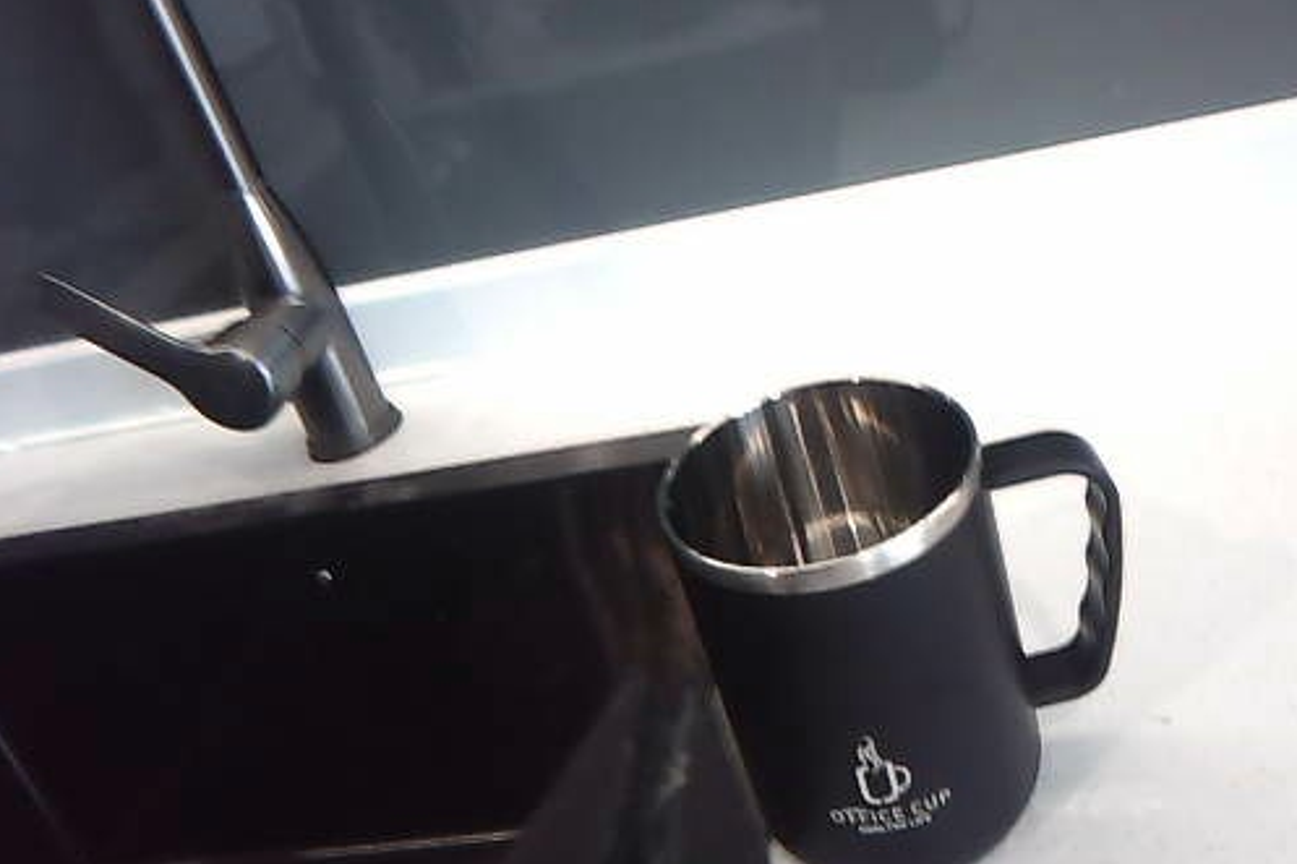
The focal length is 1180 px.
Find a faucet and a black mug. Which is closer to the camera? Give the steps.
Faucet: pixel (298, 351), depth ≈ 56.4 cm
Black mug: pixel (825, 515), depth ≈ 33.9 cm
Depths: 33.9 < 56.4
Answer: black mug
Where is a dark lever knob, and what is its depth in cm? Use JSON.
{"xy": [238, 377], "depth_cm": 52.9}
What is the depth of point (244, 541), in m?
0.548
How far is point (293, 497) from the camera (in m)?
0.567
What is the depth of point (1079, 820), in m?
0.318
